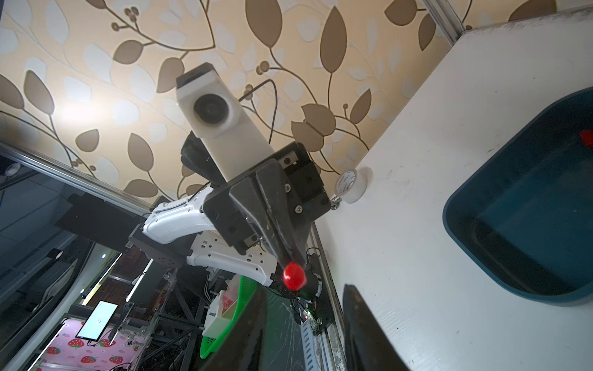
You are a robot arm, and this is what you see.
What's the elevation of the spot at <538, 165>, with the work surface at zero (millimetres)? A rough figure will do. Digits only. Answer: 0
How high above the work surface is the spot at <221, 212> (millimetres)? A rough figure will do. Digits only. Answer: 365
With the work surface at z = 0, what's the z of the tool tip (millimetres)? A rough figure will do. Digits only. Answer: 330
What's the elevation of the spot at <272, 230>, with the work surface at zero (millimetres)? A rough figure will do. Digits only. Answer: 341
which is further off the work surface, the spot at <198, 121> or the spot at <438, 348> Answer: spot at <198, 121>
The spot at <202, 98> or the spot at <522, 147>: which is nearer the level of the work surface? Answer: spot at <522, 147>
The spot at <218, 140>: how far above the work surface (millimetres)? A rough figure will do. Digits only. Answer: 397
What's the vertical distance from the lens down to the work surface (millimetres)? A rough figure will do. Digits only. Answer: 390
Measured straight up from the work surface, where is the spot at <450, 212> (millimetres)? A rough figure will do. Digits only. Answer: 60
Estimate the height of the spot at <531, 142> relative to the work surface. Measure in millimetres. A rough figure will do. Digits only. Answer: 44
